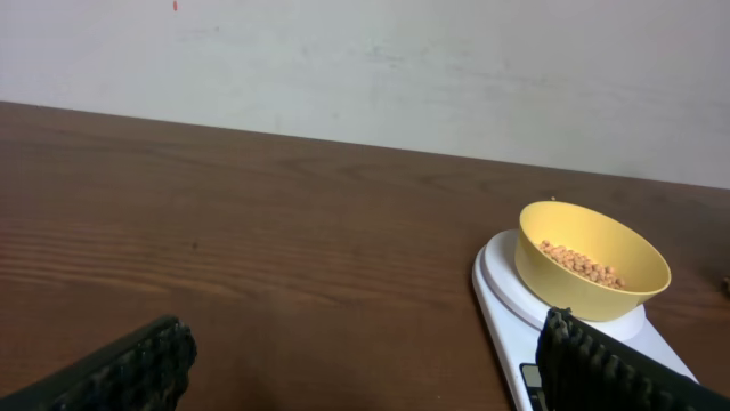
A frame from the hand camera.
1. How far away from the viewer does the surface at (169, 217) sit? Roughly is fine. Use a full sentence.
The surface at (169, 217) lies at roughly 0.38m from the camera.
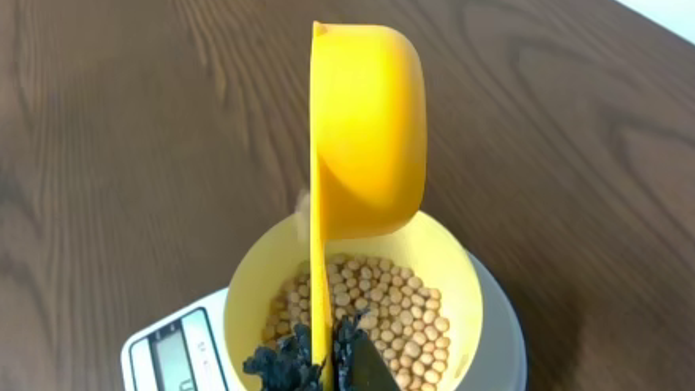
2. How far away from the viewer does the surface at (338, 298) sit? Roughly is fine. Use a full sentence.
The surface at (338, 298) lies at roughly 0.28m from the camera.
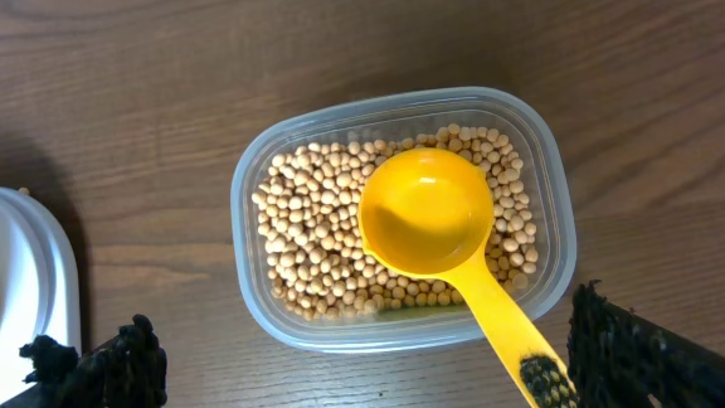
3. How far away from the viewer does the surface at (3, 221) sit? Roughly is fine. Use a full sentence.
The surface at (3, 221) lies at roughly 0.26m from the camera.
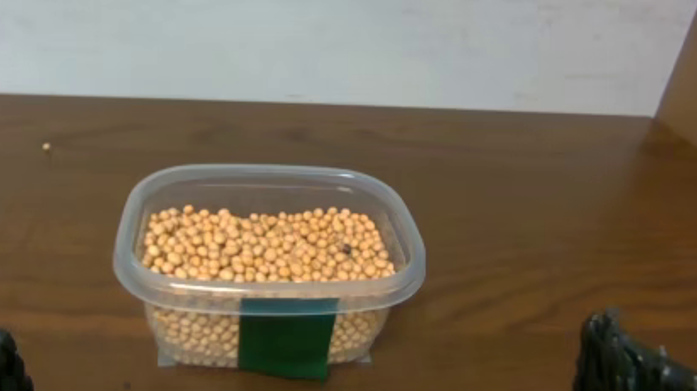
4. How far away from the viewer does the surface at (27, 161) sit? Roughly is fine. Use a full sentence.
The surface at (27, 161) lies at roughly 0.44m from the camera.
